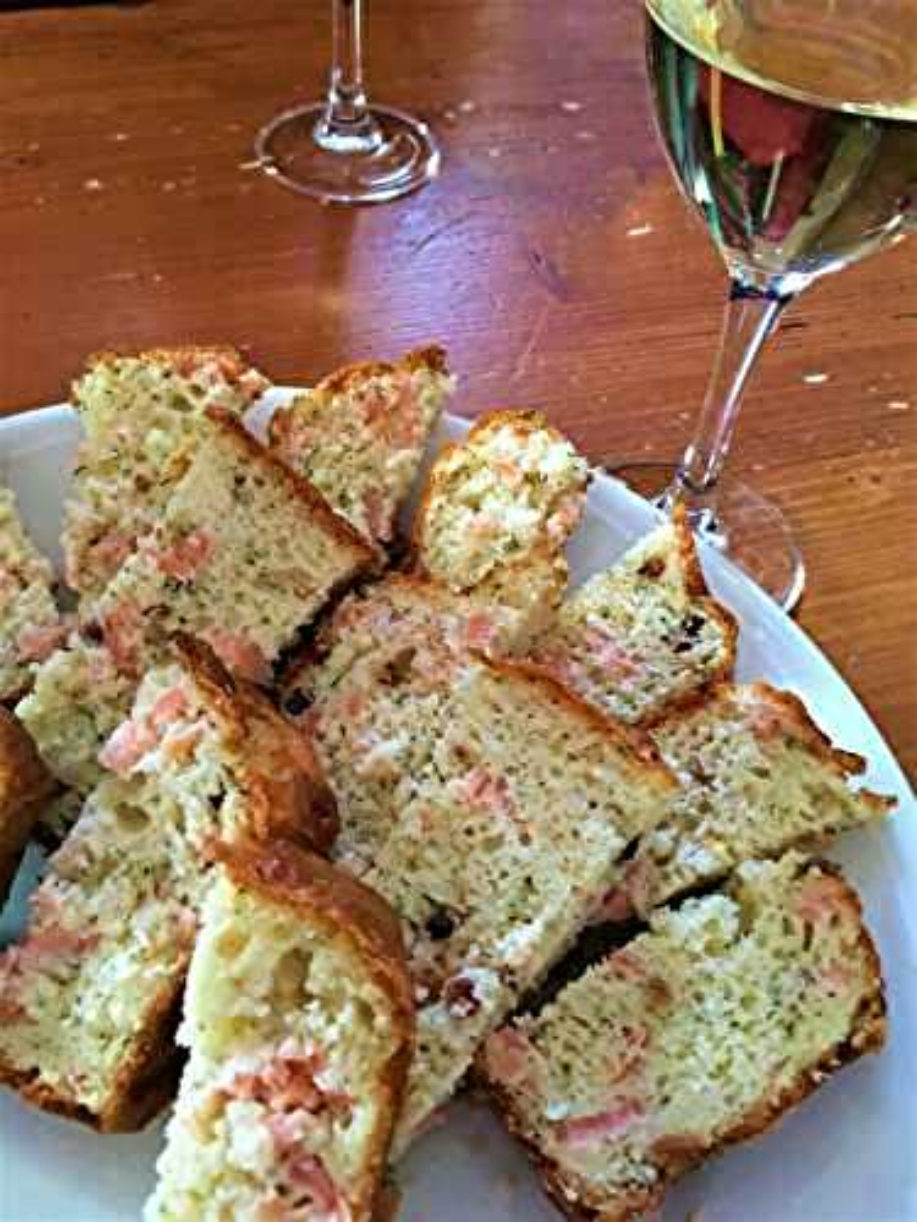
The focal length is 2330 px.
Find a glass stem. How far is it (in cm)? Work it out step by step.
Pixel: (725, 402)
Endpoints: (695, 529), (759, 289)
Apparent size = √((759 - 695)² + (529 - 289)²) = 248 px
Actual size ≈ 6.8 cm
Distance = focal length · actual size / apparent size = 2330 · 6.8 / 248 = 63.9 cm
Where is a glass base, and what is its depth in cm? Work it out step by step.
Pixel: (732, 529)
Endpoints: (607, 463), (803, 578)
Apparent size = √((803 - 607)² + (578 - 463)²) = 227 px
Actual size ≈ 6.4 cm
Distance = focal length · actual size / apparent size = 2330 · 6.4 / 227 = 65.7 cm
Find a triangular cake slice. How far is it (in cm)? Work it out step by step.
Pixel: (475, 824)
Endpoints: (451, 1093), (460, 639)
Apparent size = √((460 - 451)² + (1093 - 639)²) = 454 px
Actual size ≈ 10.6 cm
Distance = focal length · actual size / apparent size = 2330 · 10.6 / 454 = 54.4 cm
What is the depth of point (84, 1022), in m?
0.51
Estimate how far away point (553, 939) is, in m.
0.53
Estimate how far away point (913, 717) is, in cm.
61.5
